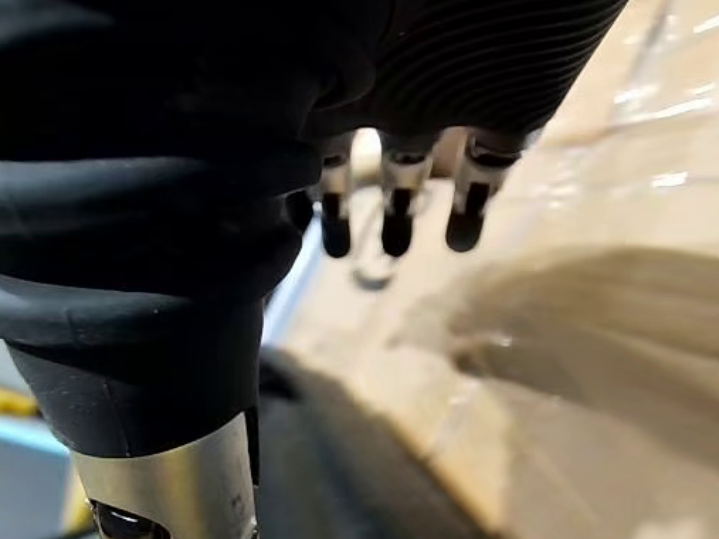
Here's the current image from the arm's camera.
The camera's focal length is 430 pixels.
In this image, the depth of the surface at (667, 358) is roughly 10.2 cm.
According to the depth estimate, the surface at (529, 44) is 7.6 cm from the camera.
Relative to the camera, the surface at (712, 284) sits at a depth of 10.3 cm.
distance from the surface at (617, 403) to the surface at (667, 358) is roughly 1.5 cm
